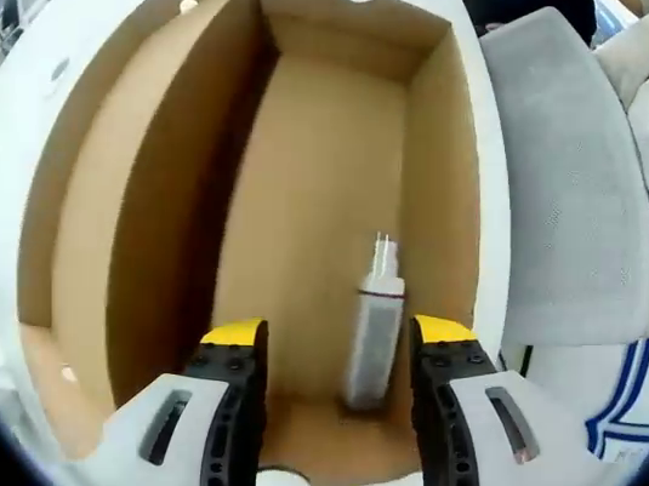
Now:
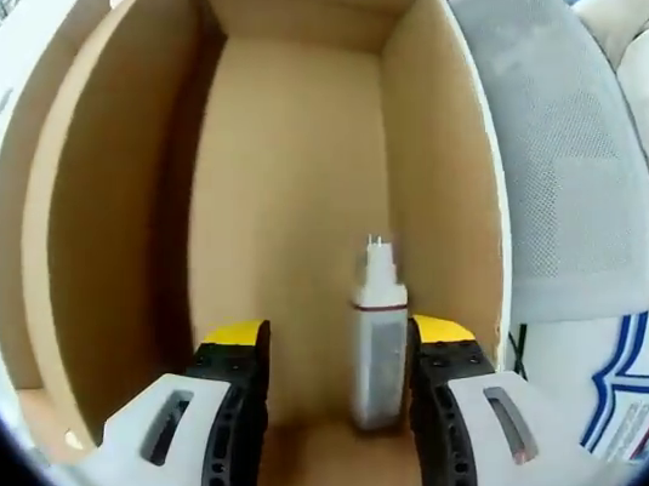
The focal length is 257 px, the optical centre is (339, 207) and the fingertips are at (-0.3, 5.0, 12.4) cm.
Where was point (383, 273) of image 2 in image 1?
[387, 266]
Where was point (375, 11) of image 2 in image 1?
[406, 48]
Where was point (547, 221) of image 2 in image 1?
[549, 245]
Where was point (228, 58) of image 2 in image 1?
[280, 73]
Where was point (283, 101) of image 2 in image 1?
[322, 117]
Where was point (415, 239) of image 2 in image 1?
[415, 241]
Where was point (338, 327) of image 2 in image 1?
[341, 310]
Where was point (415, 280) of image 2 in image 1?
[412, 277]
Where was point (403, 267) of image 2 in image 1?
[403, 264]
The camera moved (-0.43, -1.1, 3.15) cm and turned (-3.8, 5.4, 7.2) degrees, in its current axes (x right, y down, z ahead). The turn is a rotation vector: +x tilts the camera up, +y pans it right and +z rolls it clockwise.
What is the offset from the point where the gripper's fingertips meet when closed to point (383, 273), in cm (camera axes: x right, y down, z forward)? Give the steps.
Match in image 1: (387, 266)
Lens distortion: small
With the camera's turn undone = (387, 266) rotated by (3.8, -5.4, -7.2) degrees = (368, 243)
Shift in y = 243 - 273 = -30 px
Pixels from centre = 243 - 207 = 36 px
Depth = (focal length * move down - pixels from centre * move ahead) / shift = (257 * (-1.1) - 36 * 3.15) / (-30) = (-282.7 - 113.4) / (-30) = -396.1 / (-30) = 13.2 cm
Right of the camera ~ 2.4 cm
Down from the camera ~ 3.5 cm
From the fingertips = (right, down, depth) - fingertips = (2.4, 3.5, 13.2) - (-0.3, 5.0, 12.4) = (2.7, -1.5, 0.8) cm
Between the fingers? maybe
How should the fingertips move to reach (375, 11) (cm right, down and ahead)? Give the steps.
Match in image 1: (406, 48)
Lens distortion: too large to triangulate
Depth ~ 14.1 cm
Right of the camera ~ 2.6 cm
Down from the camera ~ -13.8 cm
From the fingertips = (right, down, depth) - fingertips = (2.6, -13.8, 14.1) - (-0.3, 5.0, 12.4) = (2.9, -18.8, 1.7) cm
Between the fingers? no
